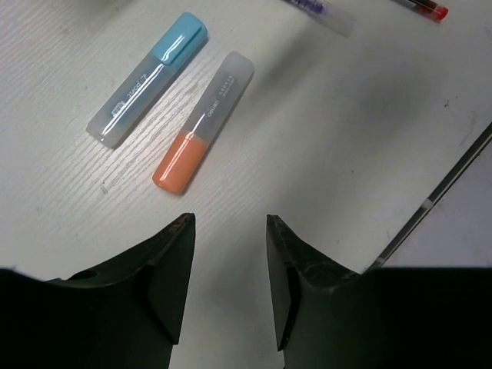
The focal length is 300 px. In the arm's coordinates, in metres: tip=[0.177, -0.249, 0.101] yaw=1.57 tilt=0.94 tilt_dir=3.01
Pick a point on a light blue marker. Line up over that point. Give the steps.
Light blue marker: at (120, 114)
Going straight down, the gripper lands at: (214, 213)
Error right in the image ≈ -0.070 m
Error up in the image ≈ 0.071 m
Image right, in the arm's axes = (cos(yaw), sin(yaw)) = (cos(1.57), sin(1.57)) = (0.001, 1.000)
Image up, in the arm's axes = (-sin(yaw), cos(yaw)) = (-1.000, 0.001)
Move = error right × image right + error up × image up = -0.070 × (0.001, 1.000) + 0.071 × (-1.000, 0.001) = (-0.071, -0.070) m
Goal = tip + move = (0.177, -0.249) + (-0.071, -0.070) = (0.106, -0.319) m
Length of the move = √((-0.071)² + (-0.070)²) = 0.100 m
Lined up before moving (within 0.02 m)? 0.100 ≥ 0.02, so no
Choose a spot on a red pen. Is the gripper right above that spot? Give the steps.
Red pen: at (431, 13)
Going straight down, the gripper lands at: (214, 213)
Error right in the image ≈ 0.187 m
Error up in the image ≈ 0.175 m
Image right, in the arm's axes = (cos(yaw), sin(yaw)) = (cos(1.57), sin(1.57)) = (0.001, 1.000)
Image up, in the arm's axes = (-sin(yaw), cos(yaw)) = (-1.000, 0.001)
Move = error right × image right + error up × image up = 0.187 × (0.001, 1.000) + 0.175 × (-1.000, 0.001) = (-0.175, 0.187) m
Goal = tip + move = (0.177, -0.249) + (-0.175, 0.187) = (0.002, -0.062) m
Length of the move = √((-0.175)² + 0.187²) = 0.256 m
Lined up (within 0.02 m)? 0.256 ≥ 0.02, so no
